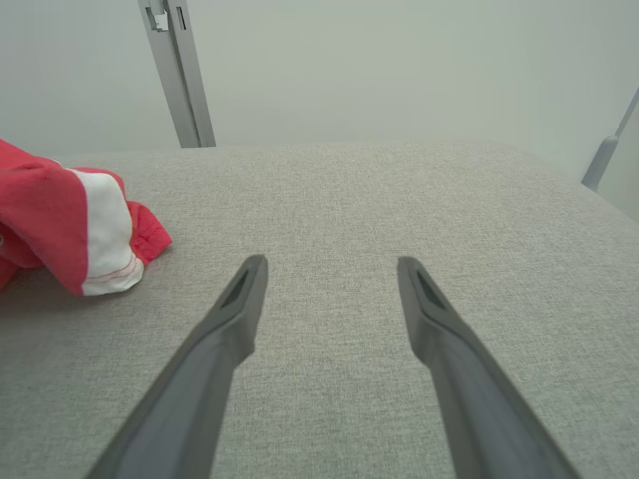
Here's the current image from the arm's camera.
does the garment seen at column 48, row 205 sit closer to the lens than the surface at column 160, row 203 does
yes
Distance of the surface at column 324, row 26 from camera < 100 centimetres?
yes
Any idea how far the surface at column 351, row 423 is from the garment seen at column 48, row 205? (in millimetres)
around 178 millimetres
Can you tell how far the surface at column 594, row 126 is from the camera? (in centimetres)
around 75.6 centimetres
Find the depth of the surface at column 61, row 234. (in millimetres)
around 162 millimetres
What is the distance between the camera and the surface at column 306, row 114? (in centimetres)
around 68.6 centimetres
